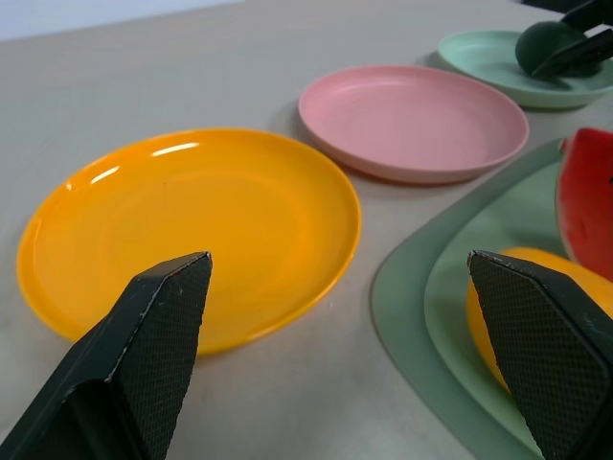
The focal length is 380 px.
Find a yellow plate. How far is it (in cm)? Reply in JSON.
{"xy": [256, 198], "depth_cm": 26.6}
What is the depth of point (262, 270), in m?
0.218
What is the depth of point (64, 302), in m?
0.196
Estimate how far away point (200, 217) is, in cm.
25.2
